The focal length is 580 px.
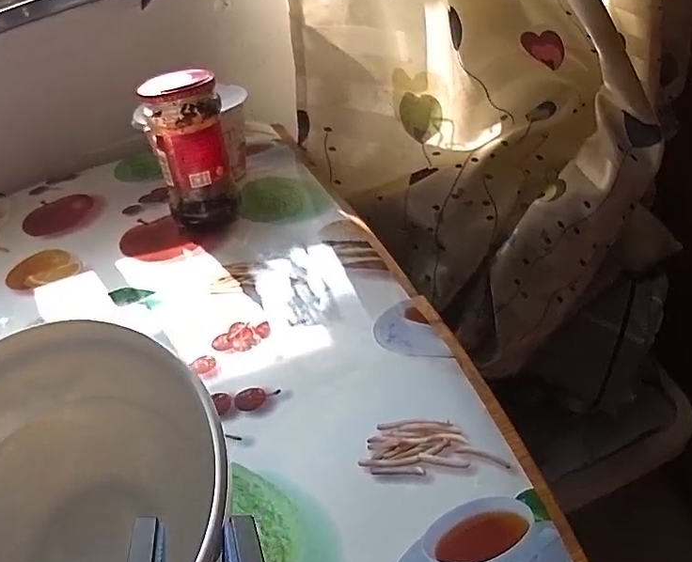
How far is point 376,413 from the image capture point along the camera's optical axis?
332 mm

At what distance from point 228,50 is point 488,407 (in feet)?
1.760

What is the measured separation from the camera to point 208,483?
13.2cm

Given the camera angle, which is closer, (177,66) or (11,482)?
(11,482)

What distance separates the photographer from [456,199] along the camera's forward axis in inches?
23.36

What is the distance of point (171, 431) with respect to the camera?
0.146m

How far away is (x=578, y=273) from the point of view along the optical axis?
574 mm

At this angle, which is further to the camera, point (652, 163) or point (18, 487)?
point (652, 163)

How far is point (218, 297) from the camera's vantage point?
1.407 feet

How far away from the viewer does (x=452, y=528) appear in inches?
10.63

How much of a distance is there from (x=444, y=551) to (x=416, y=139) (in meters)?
0.418

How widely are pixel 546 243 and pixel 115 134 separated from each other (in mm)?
512

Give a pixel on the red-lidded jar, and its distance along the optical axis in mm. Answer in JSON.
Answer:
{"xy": [193, 161], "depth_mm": 469}

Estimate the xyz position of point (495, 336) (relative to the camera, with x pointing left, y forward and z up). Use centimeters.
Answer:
(-16.5, 61.7, -5.5)

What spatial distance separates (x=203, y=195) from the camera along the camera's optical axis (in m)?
0.491

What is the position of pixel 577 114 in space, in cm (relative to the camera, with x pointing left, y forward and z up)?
(-25.8, 57.8, 18.5)

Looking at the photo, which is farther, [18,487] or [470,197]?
[470,197]

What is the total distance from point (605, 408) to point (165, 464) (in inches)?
26.69
